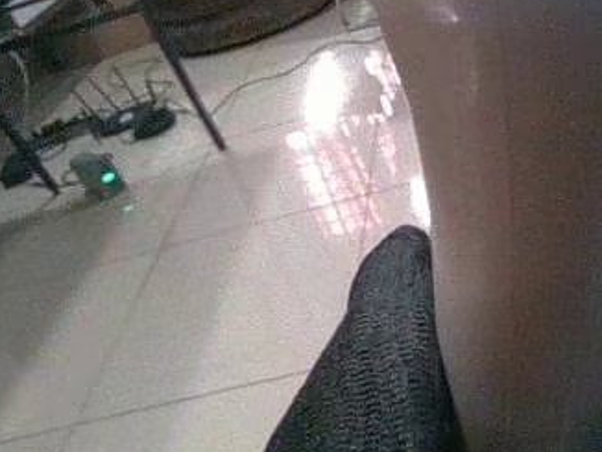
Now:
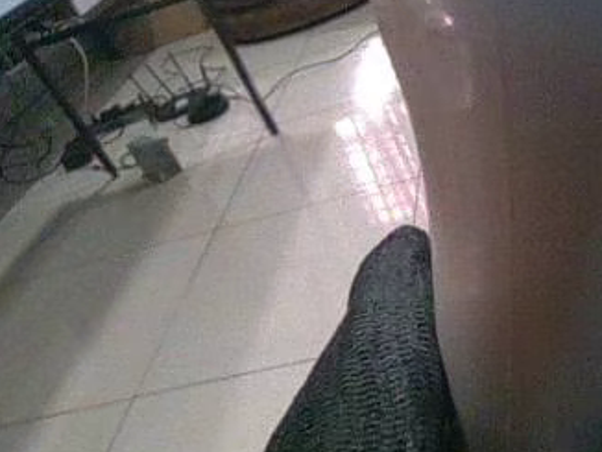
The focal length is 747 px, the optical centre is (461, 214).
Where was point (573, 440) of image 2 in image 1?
on the gripper
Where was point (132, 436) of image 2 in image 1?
out of view
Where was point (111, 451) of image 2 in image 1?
out of view
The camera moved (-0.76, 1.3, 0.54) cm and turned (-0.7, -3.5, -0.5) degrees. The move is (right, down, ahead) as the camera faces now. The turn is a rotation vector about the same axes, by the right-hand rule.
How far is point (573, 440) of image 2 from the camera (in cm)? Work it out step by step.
Same point in image 1: it moves with the camera, so can't triangulate
Estimated depth ≈ 6.5 cm
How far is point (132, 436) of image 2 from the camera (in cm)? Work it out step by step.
Same point in image 1: out of view, so can't triangulate
Estimated depth ≈ 111.4 cm
